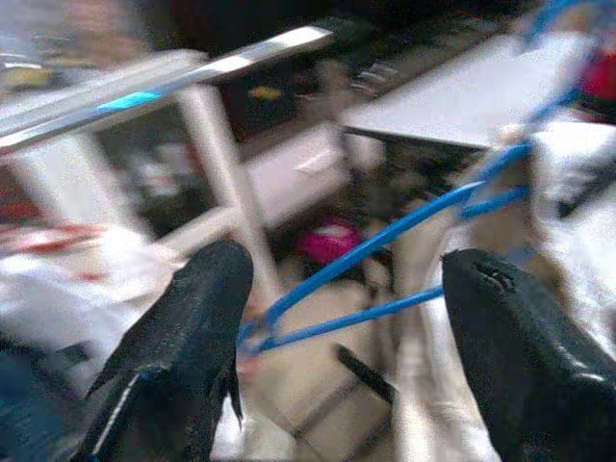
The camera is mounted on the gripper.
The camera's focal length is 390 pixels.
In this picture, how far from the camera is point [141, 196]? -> About 92.3 cm
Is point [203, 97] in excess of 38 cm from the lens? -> Yes
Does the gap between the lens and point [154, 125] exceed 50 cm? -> Yes
